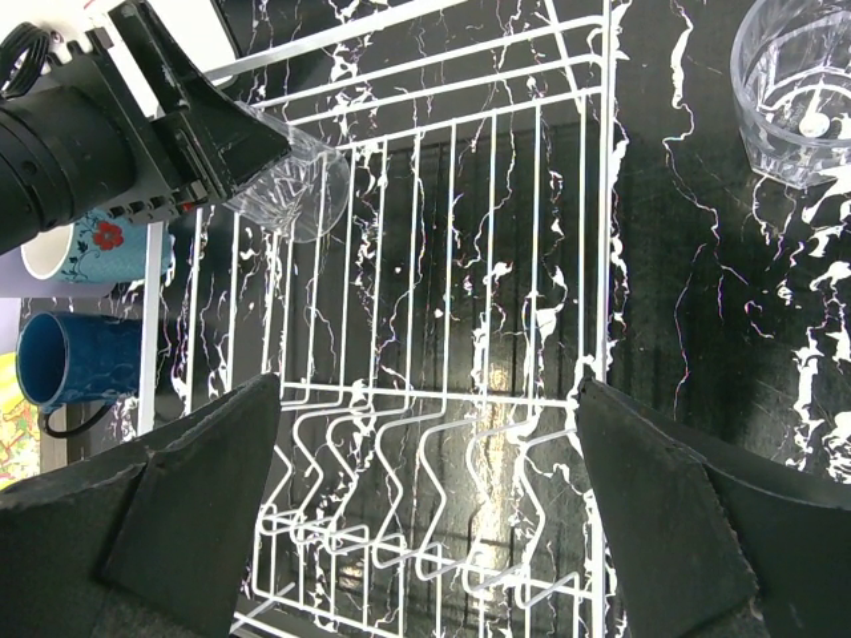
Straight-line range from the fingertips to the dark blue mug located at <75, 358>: 446 mm.
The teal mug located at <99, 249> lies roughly 422 mm from the fingertips.
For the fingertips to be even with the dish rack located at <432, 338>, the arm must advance 157 mm.
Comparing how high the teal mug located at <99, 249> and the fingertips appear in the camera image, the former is higher.
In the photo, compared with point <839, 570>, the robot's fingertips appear higher.
